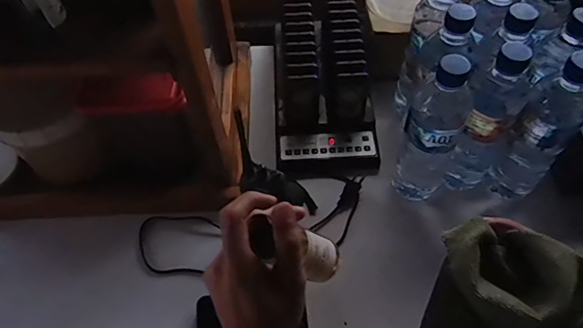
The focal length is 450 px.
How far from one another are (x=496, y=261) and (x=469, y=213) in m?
0.254

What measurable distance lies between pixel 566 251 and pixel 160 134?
445mm

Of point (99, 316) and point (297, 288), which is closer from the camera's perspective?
point (297, 288)

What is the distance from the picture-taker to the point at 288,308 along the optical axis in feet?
1.077

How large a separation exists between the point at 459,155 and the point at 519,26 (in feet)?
0.590

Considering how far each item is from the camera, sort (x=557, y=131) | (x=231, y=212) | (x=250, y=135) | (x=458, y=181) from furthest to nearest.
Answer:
(x=250, y=135)
(x=458, y=181)
(x=557, y=131)
(x=231, y=212)

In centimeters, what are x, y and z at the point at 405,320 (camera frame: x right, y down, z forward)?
(14.2, 19.5, 55.7)

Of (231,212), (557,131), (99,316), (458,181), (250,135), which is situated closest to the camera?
(231,212)

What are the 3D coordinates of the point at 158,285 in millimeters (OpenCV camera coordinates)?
(-166, 152, 556)

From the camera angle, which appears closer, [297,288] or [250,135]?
[297,288]

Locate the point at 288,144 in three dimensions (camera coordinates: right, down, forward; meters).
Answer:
(-0.005, -0.029, 0.651)

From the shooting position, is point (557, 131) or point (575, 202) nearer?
point (557, 131)

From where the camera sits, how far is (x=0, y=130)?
0.525 meters

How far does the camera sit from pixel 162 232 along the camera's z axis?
600 mm

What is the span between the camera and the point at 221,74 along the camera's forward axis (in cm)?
68.1

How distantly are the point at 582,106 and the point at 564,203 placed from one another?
0.156 metres

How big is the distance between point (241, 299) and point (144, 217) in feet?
1.108

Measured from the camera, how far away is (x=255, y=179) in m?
0.499

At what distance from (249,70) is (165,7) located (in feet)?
1.231

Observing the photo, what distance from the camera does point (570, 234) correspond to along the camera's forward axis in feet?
1.987

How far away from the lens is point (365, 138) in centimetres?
65.5

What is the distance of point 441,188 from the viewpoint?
0.617 m

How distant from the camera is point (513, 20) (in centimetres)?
48.7
